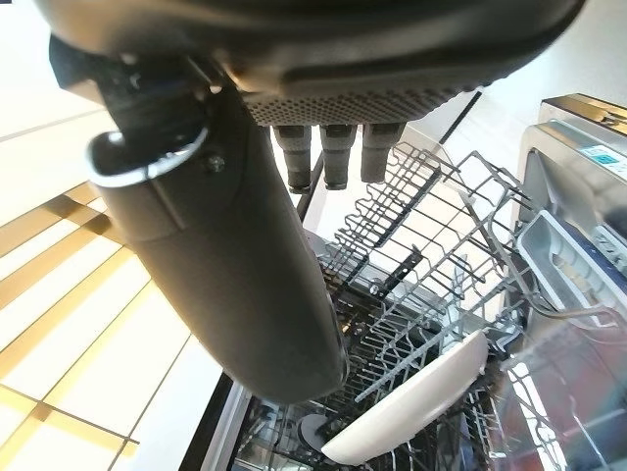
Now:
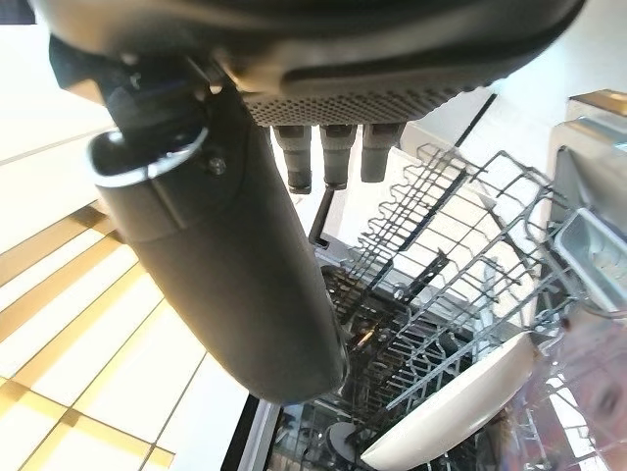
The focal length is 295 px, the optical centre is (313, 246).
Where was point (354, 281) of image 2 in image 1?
[330, 276]
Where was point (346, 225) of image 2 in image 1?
[324, 221]
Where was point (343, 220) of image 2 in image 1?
[322, 216]
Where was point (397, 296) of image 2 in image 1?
[372, 291]
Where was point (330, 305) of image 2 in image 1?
on the gripper
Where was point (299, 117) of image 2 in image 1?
on the gripper
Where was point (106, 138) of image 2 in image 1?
on the gripper
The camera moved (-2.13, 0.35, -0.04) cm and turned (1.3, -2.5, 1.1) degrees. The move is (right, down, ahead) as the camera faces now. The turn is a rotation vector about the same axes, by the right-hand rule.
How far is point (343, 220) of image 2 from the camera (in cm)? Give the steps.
Same point in image 1: (322, 216)
Lens distortion: small
Corrected for the turn = (322, 216) rotated by (-1.3, 2.5, -1.1) degrees = (334, 222)
Disparity in x = 334 - 343 = -9 px, too small to triangulate
Depth ≈ 85.3 cm
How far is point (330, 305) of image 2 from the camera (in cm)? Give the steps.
Same point in image 1: it moves with the camera, so can't triangulate
Depth ≈ 8.3 cm
